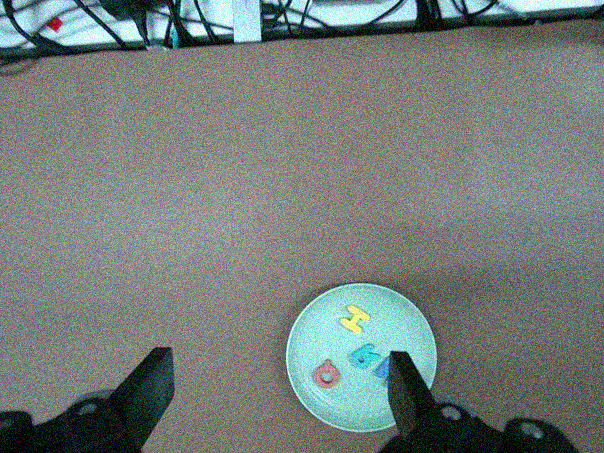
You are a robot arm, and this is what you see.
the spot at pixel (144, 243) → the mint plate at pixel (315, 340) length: 27.6 cm
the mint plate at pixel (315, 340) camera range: 50.6 cm
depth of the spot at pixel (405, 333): 50.2 cm
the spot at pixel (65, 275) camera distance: 51.9 cm
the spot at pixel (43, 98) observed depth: 51.9 cm
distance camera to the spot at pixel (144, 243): 51.6 cm
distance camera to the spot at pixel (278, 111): 51.0 cm
